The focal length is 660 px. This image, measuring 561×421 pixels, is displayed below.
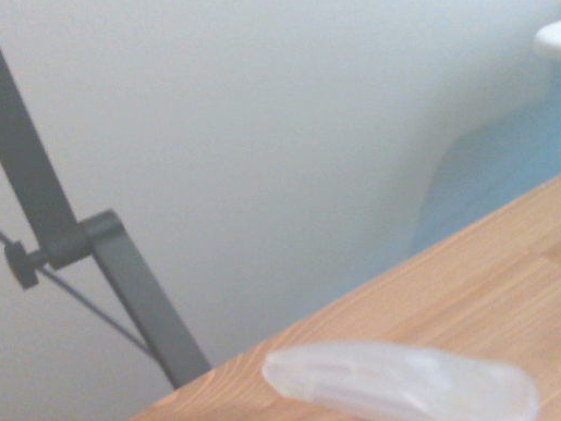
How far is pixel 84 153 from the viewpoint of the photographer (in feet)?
2.02

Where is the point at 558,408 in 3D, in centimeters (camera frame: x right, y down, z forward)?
(13.9, 10.0, 33.0)

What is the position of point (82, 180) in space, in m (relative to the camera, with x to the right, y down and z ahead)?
(-0.187, -0.029, 0.626)

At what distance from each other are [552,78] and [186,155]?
547 mm

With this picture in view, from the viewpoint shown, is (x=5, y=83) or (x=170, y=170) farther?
(x=170, y=170)

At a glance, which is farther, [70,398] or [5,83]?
[70,398]

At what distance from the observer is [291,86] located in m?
0.70

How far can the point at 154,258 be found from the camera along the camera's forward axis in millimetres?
710

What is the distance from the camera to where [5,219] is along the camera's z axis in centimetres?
60.0

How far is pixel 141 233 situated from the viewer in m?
0.69

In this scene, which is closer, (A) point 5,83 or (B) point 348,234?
(A) point 5,83

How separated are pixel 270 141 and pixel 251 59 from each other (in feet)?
0.32

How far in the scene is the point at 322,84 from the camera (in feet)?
2.38

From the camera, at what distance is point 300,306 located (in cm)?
86.8

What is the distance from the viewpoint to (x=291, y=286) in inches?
33.23

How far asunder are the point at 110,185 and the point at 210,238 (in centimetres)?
14.1

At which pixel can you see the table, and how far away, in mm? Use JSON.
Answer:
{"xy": [547, 276], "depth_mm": 422}

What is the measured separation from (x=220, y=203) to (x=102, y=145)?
0.15 m
